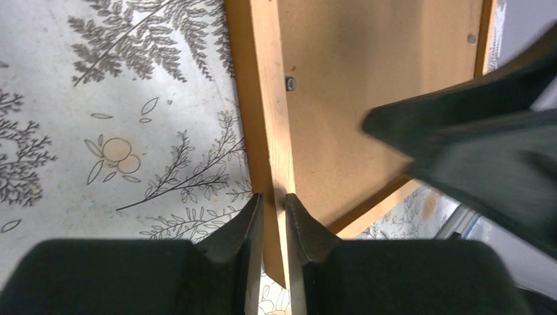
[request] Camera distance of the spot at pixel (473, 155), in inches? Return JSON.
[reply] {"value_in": 3.5}
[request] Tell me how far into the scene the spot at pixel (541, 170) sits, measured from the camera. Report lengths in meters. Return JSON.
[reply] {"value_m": 0.090}
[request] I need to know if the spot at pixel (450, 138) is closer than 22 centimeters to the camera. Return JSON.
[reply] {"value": true}
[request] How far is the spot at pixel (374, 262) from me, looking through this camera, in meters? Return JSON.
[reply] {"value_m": 0.032}
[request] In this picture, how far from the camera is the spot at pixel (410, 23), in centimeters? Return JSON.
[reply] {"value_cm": 22.1}
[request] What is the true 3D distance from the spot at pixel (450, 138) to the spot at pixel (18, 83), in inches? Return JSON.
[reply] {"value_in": 5.5}
